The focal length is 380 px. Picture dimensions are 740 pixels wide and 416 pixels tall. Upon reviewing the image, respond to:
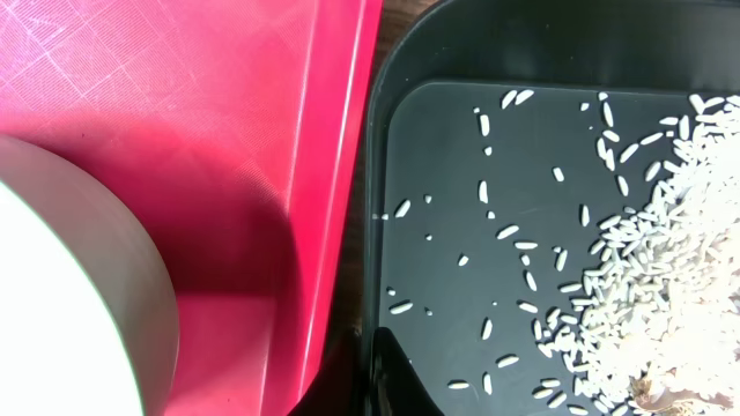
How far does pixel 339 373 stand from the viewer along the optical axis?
68 millimetres

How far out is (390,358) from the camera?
7.4 centimetres

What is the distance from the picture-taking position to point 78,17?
10.1 cm
